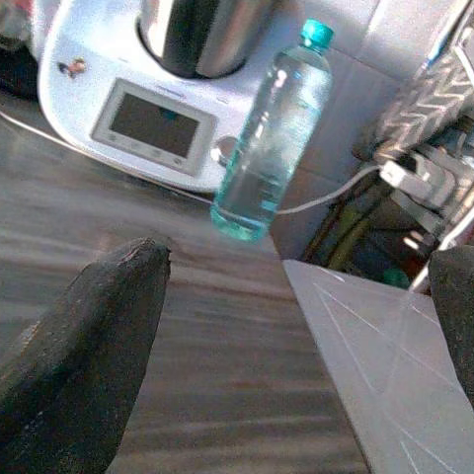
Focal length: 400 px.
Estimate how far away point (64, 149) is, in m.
0.46
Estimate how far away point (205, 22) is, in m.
0.44
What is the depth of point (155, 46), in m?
0.48
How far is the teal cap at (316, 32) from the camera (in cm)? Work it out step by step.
Real size ≈ 2.8 cm
Opposite edges: (303, 26), (330, 39)
Apparent size = sqrt((330 - 303)^2 + (39 - 26)^2) = 30 px
Depth = focal length * real size / apparent size = 400 * 2.8 / 30 = 37.3 cm
